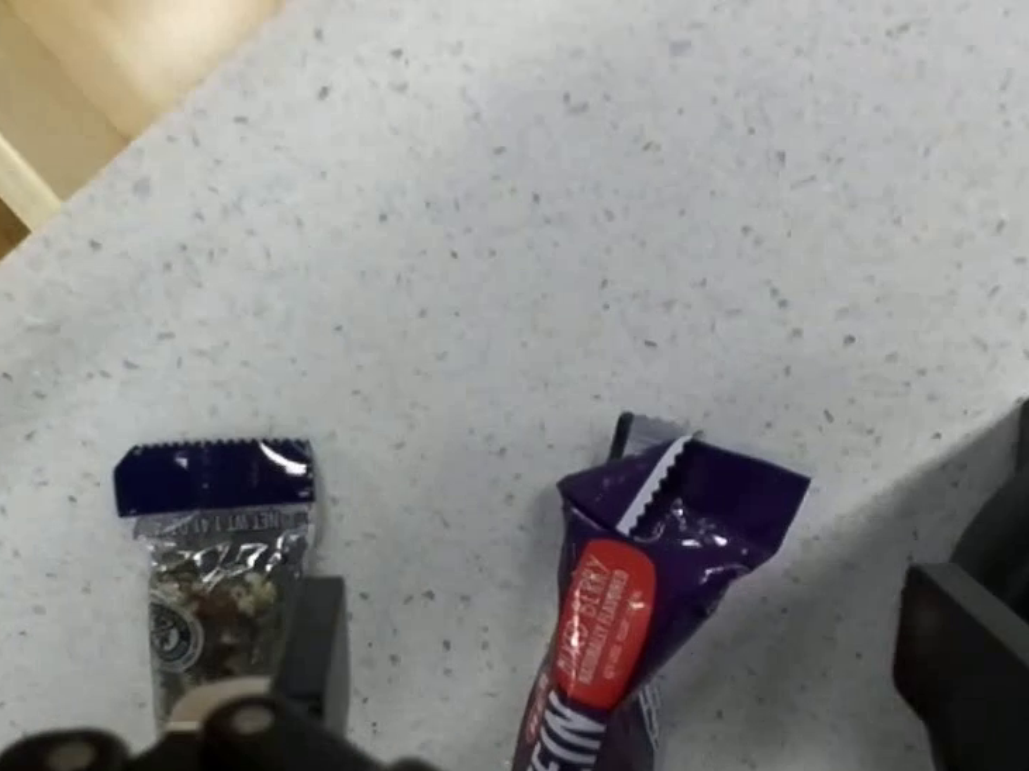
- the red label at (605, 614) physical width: 0.7 inches
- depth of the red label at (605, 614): 8.7 inches
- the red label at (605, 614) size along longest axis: 1.5 inches
